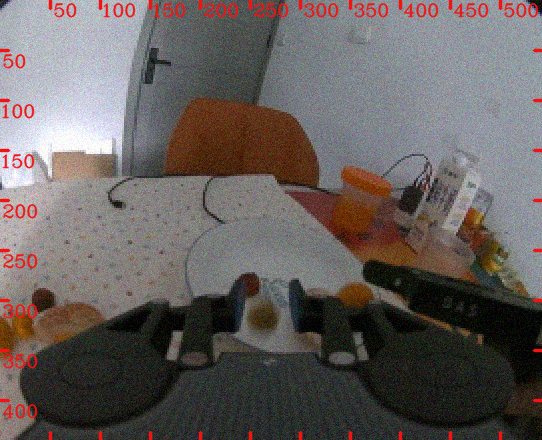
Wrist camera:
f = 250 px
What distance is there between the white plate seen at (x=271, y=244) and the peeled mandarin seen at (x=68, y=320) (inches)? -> 9.9
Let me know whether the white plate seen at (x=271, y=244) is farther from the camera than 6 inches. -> yep
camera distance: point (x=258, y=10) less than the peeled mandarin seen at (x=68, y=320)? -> nope
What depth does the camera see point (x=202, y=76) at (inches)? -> 54.3
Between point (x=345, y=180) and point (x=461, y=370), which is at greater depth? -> point (x=345, y=180)
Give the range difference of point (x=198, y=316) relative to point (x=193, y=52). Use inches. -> -46.0
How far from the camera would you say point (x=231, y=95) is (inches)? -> 60.7
